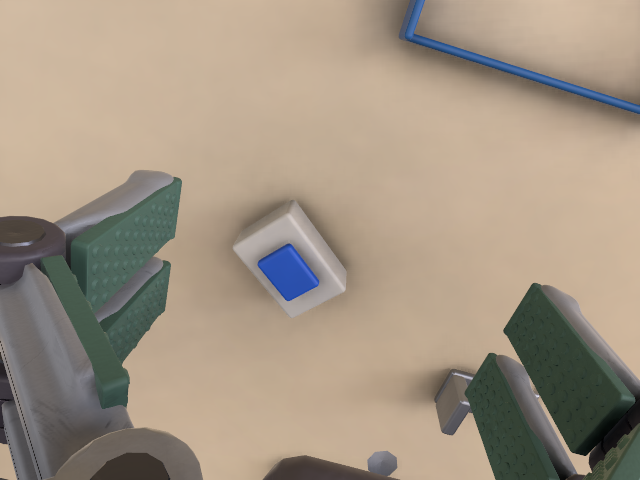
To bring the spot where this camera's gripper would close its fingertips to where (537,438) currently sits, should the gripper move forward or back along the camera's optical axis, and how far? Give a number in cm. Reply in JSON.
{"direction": "back", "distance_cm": 2.5}

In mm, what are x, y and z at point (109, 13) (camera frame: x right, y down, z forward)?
(-89, -96, 170)

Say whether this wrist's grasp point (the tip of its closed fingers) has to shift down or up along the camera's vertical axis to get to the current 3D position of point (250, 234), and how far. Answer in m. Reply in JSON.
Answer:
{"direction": "up", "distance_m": 0.021}

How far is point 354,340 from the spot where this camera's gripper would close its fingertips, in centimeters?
11.1

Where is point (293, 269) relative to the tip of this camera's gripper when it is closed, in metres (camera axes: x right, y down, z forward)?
(-0.018, -0.005, 0.055)

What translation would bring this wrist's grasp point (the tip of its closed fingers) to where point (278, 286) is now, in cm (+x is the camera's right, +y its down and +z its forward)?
(-2.6, 0.4, 6.0)

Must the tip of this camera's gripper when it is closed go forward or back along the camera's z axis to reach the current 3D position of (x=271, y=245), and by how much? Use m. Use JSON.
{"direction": "forward", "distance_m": 0.056}

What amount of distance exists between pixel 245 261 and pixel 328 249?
1.66 inches

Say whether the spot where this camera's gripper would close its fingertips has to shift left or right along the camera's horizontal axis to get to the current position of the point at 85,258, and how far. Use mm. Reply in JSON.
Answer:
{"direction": "left", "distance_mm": 53}

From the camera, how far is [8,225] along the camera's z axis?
76 mm

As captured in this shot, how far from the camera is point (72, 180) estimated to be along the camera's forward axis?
0.21 m

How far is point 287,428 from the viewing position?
27.6 centimetres

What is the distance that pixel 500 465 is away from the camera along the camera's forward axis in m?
0.12

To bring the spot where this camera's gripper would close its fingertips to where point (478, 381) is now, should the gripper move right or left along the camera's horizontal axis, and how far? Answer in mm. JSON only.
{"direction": "right", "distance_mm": 49}

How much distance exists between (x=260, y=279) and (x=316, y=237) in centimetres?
3.5

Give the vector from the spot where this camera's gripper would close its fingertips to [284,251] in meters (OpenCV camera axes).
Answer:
(-0.022, -0.013, 0.051)

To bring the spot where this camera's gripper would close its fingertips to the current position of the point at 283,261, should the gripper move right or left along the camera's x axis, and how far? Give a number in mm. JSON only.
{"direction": "left", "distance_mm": 23}

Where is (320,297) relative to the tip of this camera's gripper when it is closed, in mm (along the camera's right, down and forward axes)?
(-6, 10, 67)

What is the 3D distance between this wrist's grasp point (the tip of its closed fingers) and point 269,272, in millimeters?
64

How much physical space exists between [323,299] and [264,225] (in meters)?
0.05
